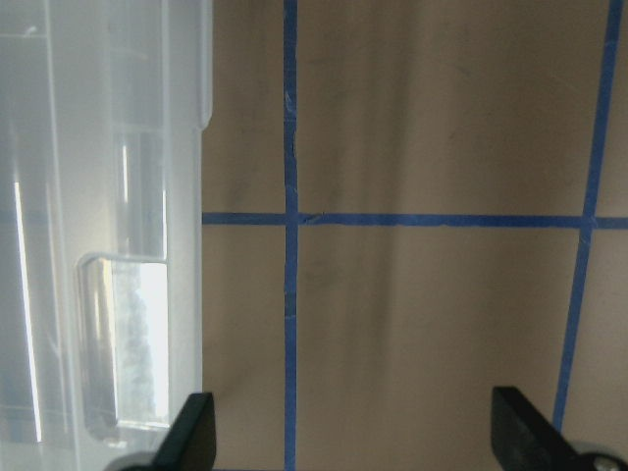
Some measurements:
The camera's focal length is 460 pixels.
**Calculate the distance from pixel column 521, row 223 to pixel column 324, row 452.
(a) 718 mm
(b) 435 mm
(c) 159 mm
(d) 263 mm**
(d)

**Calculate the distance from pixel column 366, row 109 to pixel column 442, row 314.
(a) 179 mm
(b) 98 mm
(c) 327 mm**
(a)

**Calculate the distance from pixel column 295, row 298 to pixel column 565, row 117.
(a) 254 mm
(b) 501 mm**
(a)

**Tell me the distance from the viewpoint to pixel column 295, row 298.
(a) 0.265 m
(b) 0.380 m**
(b)

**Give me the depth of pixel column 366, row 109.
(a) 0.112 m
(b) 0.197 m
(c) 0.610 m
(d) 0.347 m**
(d)

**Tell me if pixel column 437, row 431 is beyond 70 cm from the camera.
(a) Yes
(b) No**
(b)

